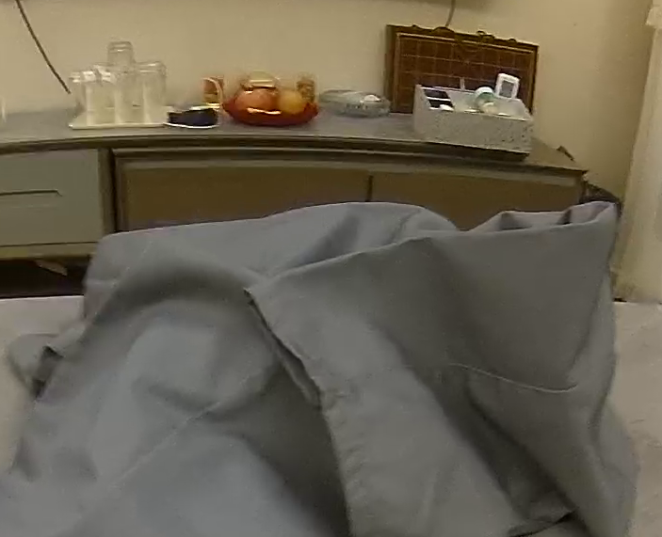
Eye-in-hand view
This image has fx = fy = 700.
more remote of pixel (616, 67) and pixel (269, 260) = pixel (616, 67)
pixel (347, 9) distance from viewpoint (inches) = 72.9
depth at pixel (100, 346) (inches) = 16.7
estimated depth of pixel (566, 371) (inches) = 16.7
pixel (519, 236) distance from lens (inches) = 16.9
